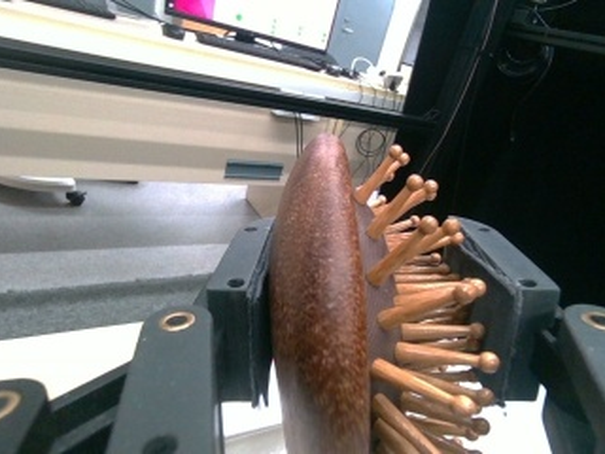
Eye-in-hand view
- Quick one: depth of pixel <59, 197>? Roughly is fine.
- roughly 1.68 meters
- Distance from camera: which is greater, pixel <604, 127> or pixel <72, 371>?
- pixel <604, 127>
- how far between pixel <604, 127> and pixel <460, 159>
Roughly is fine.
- roughly 0.40 meters
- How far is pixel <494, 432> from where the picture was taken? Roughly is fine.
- roughly 0.33 meters
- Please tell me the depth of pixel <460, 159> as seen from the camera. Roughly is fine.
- roughly 1.31 meters
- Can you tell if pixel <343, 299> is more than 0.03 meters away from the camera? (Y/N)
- Y
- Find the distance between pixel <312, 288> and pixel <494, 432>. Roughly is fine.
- roughly 0.34 meters
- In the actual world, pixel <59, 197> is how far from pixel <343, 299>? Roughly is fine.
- roughly 1.89 meters
